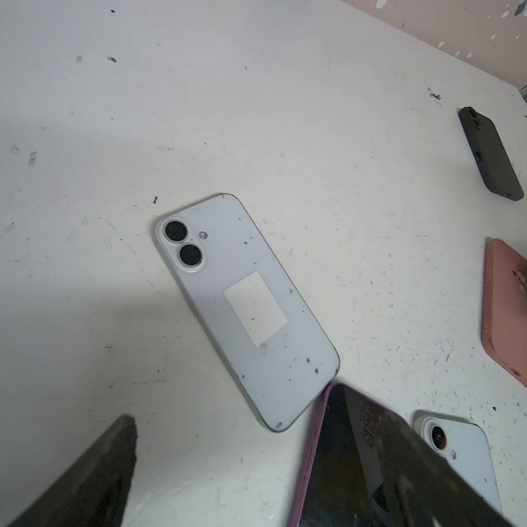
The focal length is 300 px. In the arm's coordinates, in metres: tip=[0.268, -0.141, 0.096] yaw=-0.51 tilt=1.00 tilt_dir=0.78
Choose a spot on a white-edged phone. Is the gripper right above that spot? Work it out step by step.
White-edged phone: pixel (271, 342)
Spot straight below the gripper: (192, 427)
Gap right in the picture ≈ 0.046 m
Gap up in the picture ≈ 0.044 m
Picture right, in the arm's axes = (cos(yaw), sin(yaw)) = (cos(-0.51), sin(-0.51)) = (0.873, -0.488)
Picture up, in the arm's axes = (-sin(yaw), cos(yaw)) = (0.488, 0.873)
Move = gap right × picture right + gap up × picture up = 0.046 × (0.873, -0.488) + 0.044 × (0.488, 0.873) = (0.062, 0.016) m
Goal = tip + move = (0.268, -0.141) + (0.062, 0.016) = (0.330, -0.125) m
Length of the move = √(0.062² + 0.016²) = 0.064 m
Lined up (within 0.02 m)? 0.064 ≥ 0.02, so no
